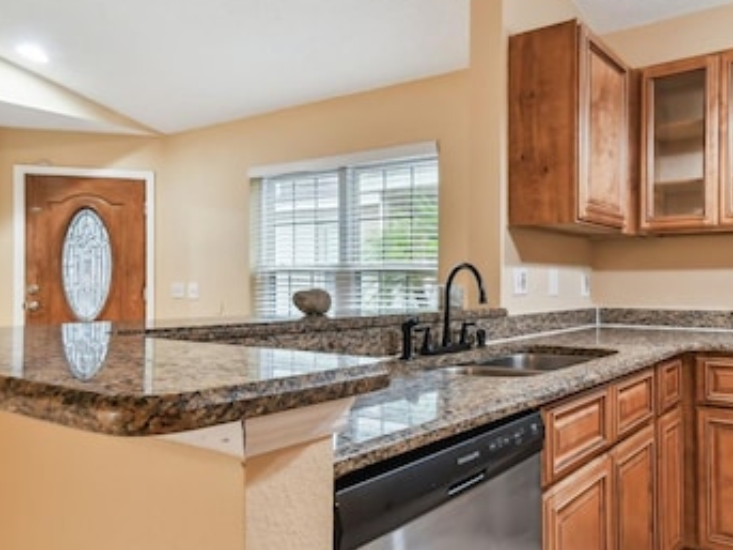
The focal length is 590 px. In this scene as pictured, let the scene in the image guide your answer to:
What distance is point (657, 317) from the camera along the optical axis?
280 cm

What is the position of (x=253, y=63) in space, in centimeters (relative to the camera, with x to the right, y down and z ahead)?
(-68, -136, 403)

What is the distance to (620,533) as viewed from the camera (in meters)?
1.65

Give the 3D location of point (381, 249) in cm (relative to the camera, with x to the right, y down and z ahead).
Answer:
(13, -17, 405)

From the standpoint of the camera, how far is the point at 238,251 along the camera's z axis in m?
5.01

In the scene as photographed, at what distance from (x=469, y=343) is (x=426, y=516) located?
3.51ft

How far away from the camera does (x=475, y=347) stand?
203 centimetres

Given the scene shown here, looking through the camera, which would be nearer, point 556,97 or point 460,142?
point 556,97

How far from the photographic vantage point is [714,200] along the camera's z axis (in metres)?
2.41

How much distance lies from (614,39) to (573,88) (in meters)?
1.10

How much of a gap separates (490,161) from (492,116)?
0.18m

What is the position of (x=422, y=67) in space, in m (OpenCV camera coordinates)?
(0.37, -1.29, 3.70)

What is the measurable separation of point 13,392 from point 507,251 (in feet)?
6.42

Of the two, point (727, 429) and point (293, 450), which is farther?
point (727, 429)

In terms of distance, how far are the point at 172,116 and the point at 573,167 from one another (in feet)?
12.7

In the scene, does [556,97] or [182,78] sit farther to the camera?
[182,78]

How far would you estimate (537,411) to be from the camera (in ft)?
4.25

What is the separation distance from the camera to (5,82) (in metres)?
4.70

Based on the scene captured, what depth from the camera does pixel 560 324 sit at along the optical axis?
106 inches

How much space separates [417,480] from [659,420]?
141 centimetres

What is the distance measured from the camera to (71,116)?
5058mm

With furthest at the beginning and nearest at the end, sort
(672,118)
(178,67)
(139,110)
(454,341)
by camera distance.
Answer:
(139,110)
(178,67)
(672,118)
(454,341)

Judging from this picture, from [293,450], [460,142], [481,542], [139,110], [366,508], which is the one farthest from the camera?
[139,110]
